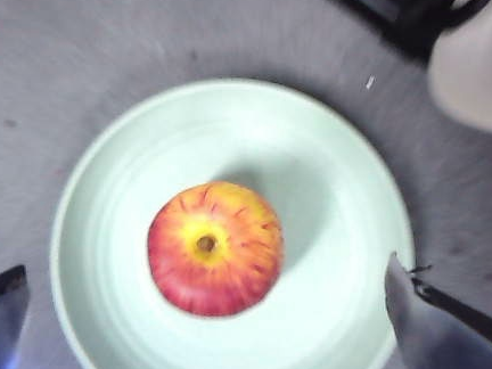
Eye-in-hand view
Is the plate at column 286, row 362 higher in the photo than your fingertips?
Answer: no
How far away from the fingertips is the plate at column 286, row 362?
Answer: 18.7 cm
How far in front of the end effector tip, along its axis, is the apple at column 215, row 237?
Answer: 10.1 cm
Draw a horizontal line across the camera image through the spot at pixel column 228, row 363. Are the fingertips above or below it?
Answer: above
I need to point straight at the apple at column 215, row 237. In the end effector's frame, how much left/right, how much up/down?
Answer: 0.2 cm to the right, then 4.0 cm down
